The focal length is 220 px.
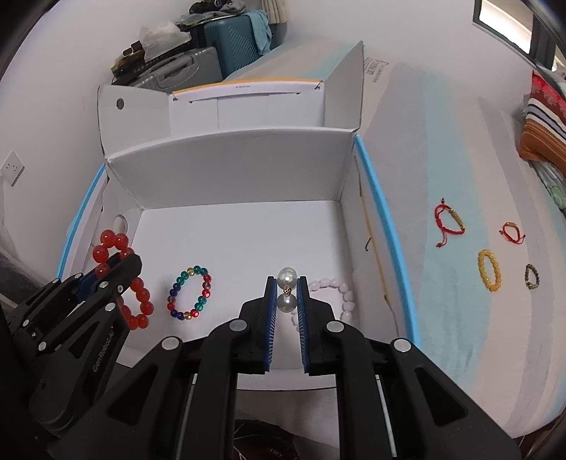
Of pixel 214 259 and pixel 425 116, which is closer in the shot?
pixel 214 259

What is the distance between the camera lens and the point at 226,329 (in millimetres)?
72

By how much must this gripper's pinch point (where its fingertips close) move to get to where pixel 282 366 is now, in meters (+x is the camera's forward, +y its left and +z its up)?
(0.071, 0.009, -0.108)

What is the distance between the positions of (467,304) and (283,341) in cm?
26.0

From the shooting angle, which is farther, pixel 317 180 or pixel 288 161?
pixel 317 180

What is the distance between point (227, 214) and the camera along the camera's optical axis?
0.995ft

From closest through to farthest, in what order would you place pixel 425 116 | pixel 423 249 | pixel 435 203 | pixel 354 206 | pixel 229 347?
pixel 229 347, pixel 354 206, pixel 423 249, pixel 435 203, pixel 425 116

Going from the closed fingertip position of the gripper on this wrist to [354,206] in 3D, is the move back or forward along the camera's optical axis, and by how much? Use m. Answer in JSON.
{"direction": "forward", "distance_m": 0.109}

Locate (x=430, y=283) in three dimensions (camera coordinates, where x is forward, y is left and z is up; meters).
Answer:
(0.240, -0.188, -0.070)

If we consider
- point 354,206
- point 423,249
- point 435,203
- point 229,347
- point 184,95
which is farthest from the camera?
point 184,95

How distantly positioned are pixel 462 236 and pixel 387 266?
242mm

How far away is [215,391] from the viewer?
0.044 meters

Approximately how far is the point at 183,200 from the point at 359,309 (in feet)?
0.935

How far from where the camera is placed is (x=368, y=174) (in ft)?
0.612

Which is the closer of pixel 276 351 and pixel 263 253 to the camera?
pixel 276 351

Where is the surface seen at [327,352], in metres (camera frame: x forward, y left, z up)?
(0.066, -0.013, -0.042)

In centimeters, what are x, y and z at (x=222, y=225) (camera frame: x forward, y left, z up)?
(29.5, 9.3, 0.8)

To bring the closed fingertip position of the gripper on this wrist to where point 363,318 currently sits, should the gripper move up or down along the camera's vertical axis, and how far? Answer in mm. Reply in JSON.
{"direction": "down", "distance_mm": 56}

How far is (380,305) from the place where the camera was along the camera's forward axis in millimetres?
167

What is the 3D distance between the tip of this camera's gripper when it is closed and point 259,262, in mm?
142

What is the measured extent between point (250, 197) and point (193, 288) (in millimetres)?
147

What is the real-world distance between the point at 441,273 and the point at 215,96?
520 millimetres

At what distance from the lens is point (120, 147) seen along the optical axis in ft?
0.787

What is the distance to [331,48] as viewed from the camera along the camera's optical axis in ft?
2.475

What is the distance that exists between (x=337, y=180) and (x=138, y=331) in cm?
33.5

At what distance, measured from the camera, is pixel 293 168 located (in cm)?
26.1

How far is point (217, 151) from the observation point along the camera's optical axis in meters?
0.234
